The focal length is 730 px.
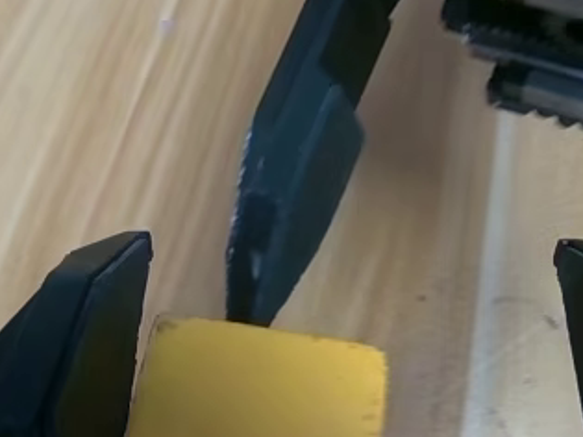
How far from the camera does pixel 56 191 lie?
280mm

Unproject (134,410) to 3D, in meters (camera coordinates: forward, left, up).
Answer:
(0.119, 0.026, -0.031)

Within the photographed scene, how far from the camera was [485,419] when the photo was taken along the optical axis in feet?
0.779

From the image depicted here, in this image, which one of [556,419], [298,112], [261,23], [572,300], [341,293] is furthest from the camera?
[261,23]

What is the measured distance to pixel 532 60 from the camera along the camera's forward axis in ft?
0.569

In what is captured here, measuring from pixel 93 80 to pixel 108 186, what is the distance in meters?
0.051

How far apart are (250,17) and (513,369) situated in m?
0.181

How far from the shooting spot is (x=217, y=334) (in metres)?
0.123

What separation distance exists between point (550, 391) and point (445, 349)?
0.122 ft

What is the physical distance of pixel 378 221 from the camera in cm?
27.2

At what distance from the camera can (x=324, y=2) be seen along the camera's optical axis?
0.159 m

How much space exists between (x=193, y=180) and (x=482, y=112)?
0.387 ft

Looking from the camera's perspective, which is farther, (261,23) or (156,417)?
(261,23)

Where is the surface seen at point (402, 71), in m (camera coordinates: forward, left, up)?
(0.302, -0.046, 0.061)

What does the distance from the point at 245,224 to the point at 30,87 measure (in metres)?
0.194

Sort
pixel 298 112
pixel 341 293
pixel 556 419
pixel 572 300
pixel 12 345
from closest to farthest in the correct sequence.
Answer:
pixel 12 345, pixel 572 300, pixel 298 112, pixel 556 419, pixel 341 293

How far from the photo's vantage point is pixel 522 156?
282mm

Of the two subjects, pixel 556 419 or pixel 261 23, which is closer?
pixel 556 419

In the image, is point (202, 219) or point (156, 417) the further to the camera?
point (202, 219)

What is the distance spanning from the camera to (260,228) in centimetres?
14.3

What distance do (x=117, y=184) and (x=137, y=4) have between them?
0.296 ft

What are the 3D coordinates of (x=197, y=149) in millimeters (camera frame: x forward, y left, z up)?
(288, 37, 27)

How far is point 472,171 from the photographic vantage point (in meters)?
0.280
